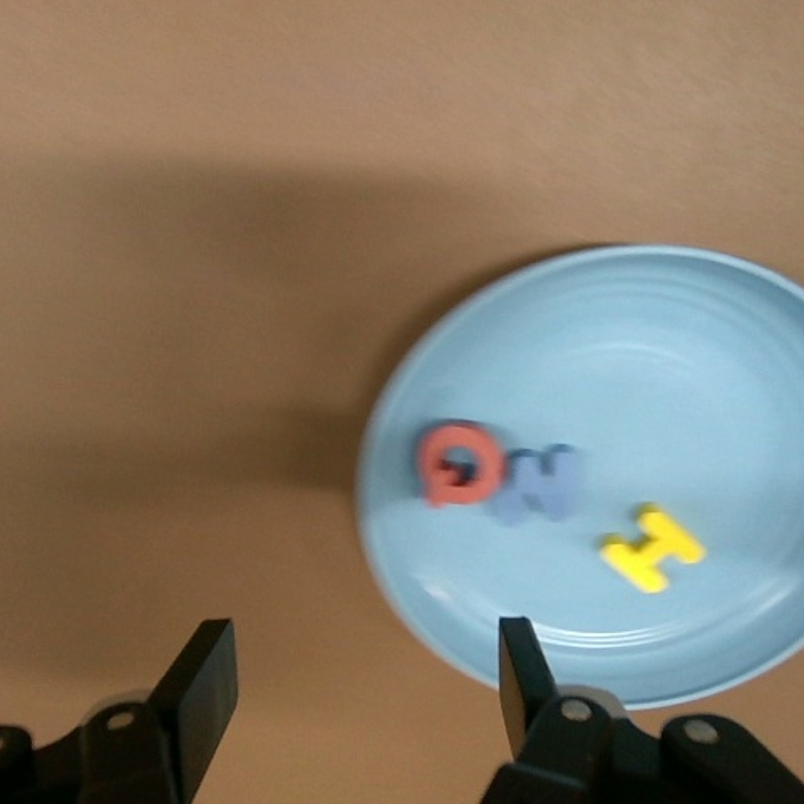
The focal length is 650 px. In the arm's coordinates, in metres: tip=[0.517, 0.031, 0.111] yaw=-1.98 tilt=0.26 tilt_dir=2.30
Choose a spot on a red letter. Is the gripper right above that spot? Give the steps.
Red letter: at (444, 484)
Going straight down, the gripper lands at: (406, 467)
Error right in the picture ≈ 0.015 m
Error up in the picture ≈ -0.007 m
Picture right, in the arm's axes = (cos(yaw), sin(yaw)) = (cos(-1.98), sin(-1.98)) = (-0.398, -0.917)
Picture up, in the arm's axes = (-sin(yaw), cos(yaw)) = (0.917, -0.398)
Move = error right * picture right + error up * picture up = 0.015 * (-0.398, -0.917) + (-0.007) * (0.917, -0.398) = (-0.012, -0.011) m
Goal = tip + move = (0.517, 0.031) + (-0.012, -0.011) = (0.505, 0.020) m
Length of the move = sqrt((-0.012)^2 + (-0.011)^2) = 0.016 m
Lined up (within 0.02 m)? 0.016 < 0.02, so yes
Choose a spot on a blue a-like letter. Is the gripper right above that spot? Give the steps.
Blue a-like letter: at (541, 481)
Going straight down, the gripper lands at: (406, 467)
Error right in the picture ≈ 0.053 m
Error up in the picture ≈ -0.005 m
Picture right, in the arm's axes = (cos(yaw), sin(yaw)) = (cos(-1.98), sin(-1.98)) = (-0.398, -0.917)
Picture up, in the arm's axes = (-sin(yaw), cos(yaw)) = (0.917, -0.398)
Move = error right * picture right + error up * picture up = 0.053 * (-0.398, -0.917) + (-0.005) * (0.917, -0.398) = (-0.026, -0.047) m
Goal = tip + move = (0.517, 0.031) + (-0.026, -0.047) = (0.491, -0.016) m
Length of the move = sqrt((-0.026)^2 + (-0.047)^2) = 0.054 m
Lined up (within 0.02 m)? 0.054 >= 0.02, so no
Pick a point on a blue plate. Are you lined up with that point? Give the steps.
Blue plate: at (712, 394)
Going straight down, the gripper lands at: (406, 467)
Error right in the picture ≈ 0.116 m
Error up in the picture ≈ 0.031 m
Picture right, in the arm's axes = (cos(yaw), sin(yaw)) = (cos(-1.98), sin(-1.98)) = (-0.398, -0.917)
Picture up, in the arm's axes = (-sin(yaw), cos(yaw)) = (0.917, -0.398)
Move = error right * picture right + error up * picture up = 0.116 * (-0.398, -0.917) + 0.031 * (0.917, -0.398) = (-0.018, -0.119) m
Goal = tip + move = (0.517, 0.031) + (-0.018, -0.119) = (0.499, -0.088) m
Length of the move = sqrt((-0.018)^2 + (-0.119)^2) = 0.120 m
Lined up (within 0.02 m)? 0.120 >= 0.02, so no
